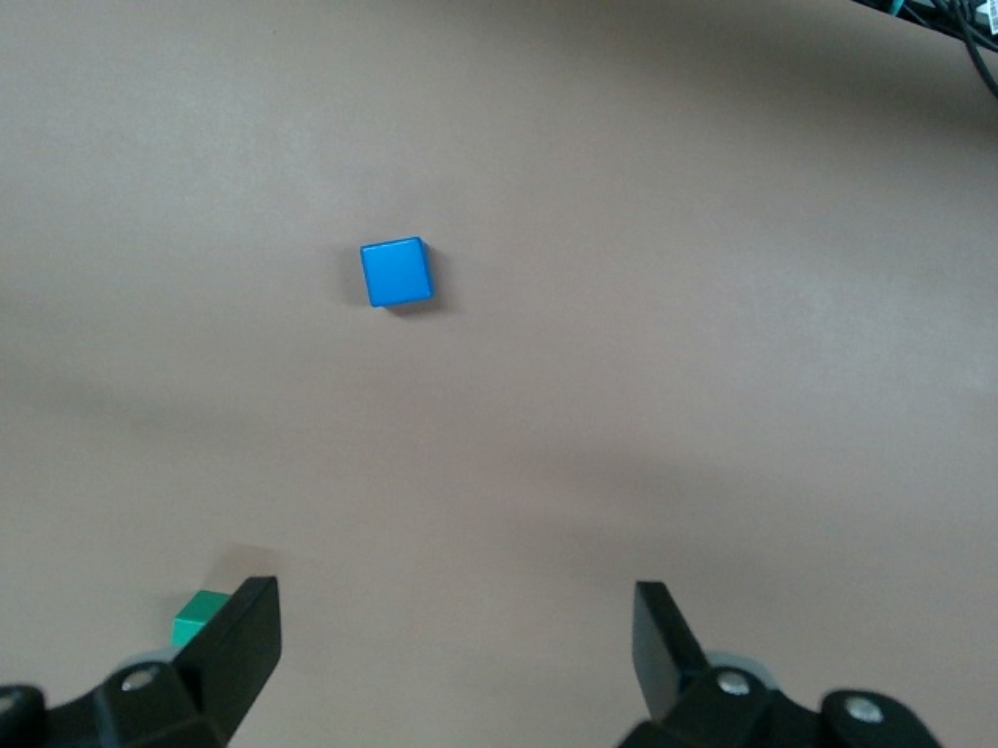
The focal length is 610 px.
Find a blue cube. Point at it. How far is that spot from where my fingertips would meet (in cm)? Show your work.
Where the fingertips would meet: pixel (463, 596), depth ≈ 16.4 cm
Blue cube: pixel (396, 271), depth ≈ 48.7 cm
Ahead = object depth − fingertip depth = 48.7 − 16.4 = 32.3 cm
Right of the fingertips ≈ -7.5 cm
Down from the fingertips ≈ -14.4 cm
Distance = √(ahead² + right² + down²) = √(32.3² + (-7.5)² + (-14.4)²) = 36.2 cm
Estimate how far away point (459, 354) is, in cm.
54.7
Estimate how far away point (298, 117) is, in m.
0.512
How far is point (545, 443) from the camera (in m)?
0.562
